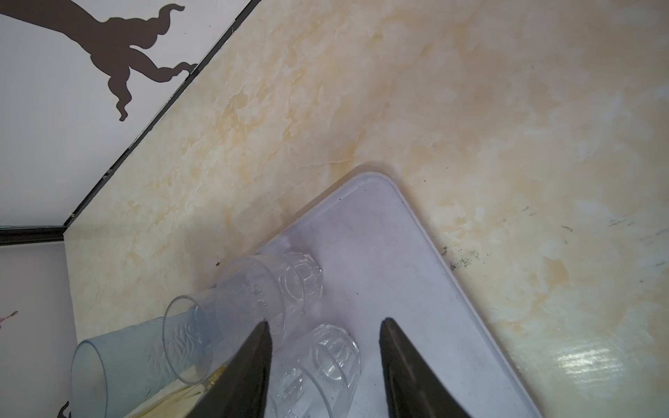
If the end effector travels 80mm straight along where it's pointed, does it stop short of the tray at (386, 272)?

Yes

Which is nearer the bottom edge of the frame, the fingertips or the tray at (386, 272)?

The fingertips are nearer the bottom of the frame than the tray at (386, 272).

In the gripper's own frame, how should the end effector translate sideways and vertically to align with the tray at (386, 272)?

The alignment correction needed for the tray at (386, 272) in the gripper frame is 6.6cm right and 8.5cm down.

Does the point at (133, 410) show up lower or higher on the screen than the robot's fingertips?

In the photo, the point at (133, 410) appears lower than the robot's fingertips.

